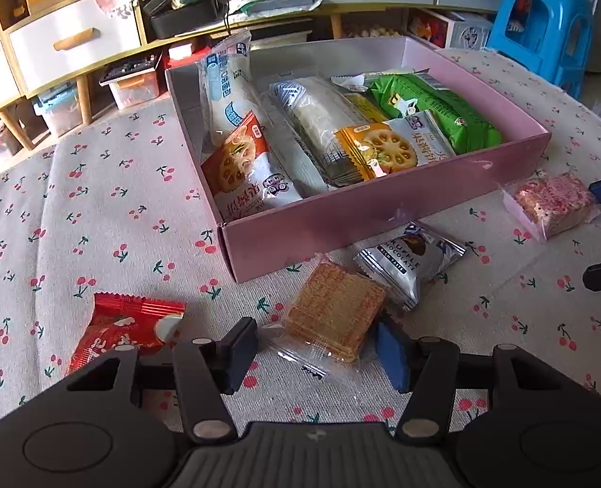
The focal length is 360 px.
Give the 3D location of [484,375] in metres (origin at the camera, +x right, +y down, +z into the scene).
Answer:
(0.050, 0.036, 0.083)

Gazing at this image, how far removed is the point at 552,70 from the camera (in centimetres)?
88.5

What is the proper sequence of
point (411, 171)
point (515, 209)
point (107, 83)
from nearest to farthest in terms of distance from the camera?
point (411, 171), point (515, 209), point (107, 83)

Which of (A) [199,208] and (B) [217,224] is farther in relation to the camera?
(A) [199,208]

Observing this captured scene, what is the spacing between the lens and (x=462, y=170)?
0.185 m

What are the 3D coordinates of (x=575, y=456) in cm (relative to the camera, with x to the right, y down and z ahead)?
(4.9, 3.9, 4.0)

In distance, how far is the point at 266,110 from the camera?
0.725 ft

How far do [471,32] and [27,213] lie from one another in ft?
4.842

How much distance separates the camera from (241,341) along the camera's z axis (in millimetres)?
115

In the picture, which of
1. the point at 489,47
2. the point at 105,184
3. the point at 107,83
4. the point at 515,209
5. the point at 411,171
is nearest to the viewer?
the point at 411,171

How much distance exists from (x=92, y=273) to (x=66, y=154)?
0.149 meters

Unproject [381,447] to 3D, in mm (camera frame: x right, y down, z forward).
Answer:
(14, 36, 54)

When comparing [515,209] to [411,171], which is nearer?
[411,171]

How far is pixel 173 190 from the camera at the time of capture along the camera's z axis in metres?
0.223

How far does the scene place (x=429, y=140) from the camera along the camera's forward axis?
19.2 cm

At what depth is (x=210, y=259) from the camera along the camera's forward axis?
0.608 feet

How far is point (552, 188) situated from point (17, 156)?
1.248 meters

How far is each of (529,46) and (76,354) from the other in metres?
1.692

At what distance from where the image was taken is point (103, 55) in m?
0.739

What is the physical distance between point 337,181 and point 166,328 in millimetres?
115

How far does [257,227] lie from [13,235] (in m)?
0.207

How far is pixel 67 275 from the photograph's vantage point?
18.2cm

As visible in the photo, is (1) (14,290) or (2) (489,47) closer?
(1) (14,290)
